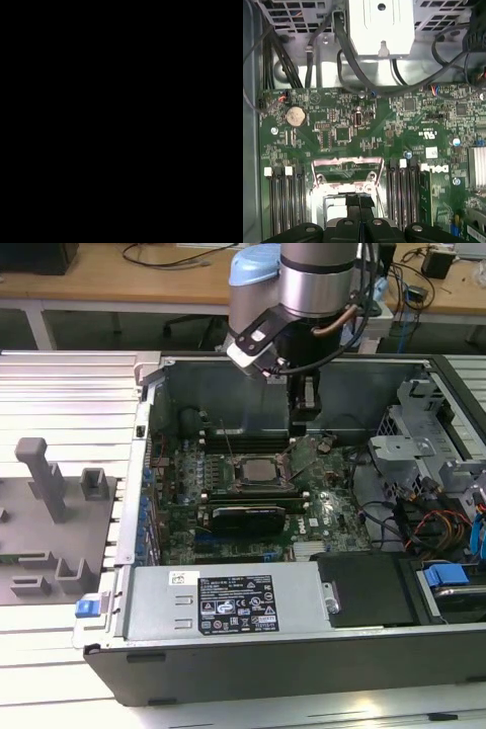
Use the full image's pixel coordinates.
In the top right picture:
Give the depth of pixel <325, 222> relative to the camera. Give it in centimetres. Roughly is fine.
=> Somewhere near 24cm.
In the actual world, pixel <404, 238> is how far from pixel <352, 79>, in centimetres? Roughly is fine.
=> 20cm or so.
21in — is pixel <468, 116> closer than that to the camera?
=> Yes
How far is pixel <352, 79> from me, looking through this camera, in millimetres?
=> About 263mm from the camera.
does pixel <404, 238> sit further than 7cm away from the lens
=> Yes
